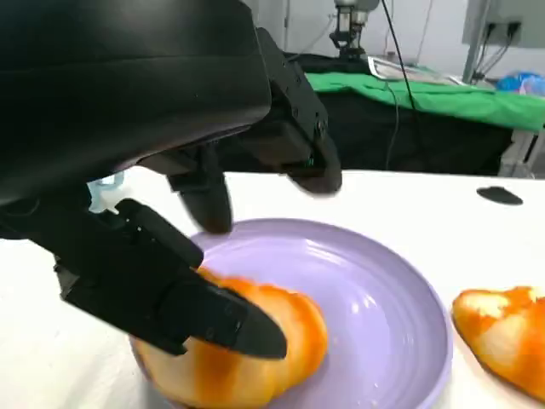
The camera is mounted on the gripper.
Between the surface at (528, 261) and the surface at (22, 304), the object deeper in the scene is the surface at (528, 261).
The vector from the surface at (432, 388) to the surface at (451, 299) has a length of 0.125 m.
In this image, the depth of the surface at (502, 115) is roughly 0.706 m.
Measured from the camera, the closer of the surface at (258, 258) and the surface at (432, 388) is the surface at (432, 388).
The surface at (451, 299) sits 0.265 m from the camera.
